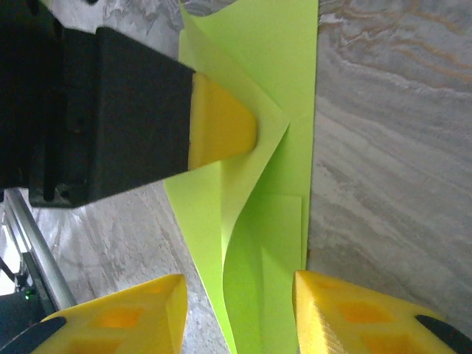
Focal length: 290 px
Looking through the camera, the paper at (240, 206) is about 13 centimetres away.
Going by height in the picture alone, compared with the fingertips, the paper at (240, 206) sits higher.
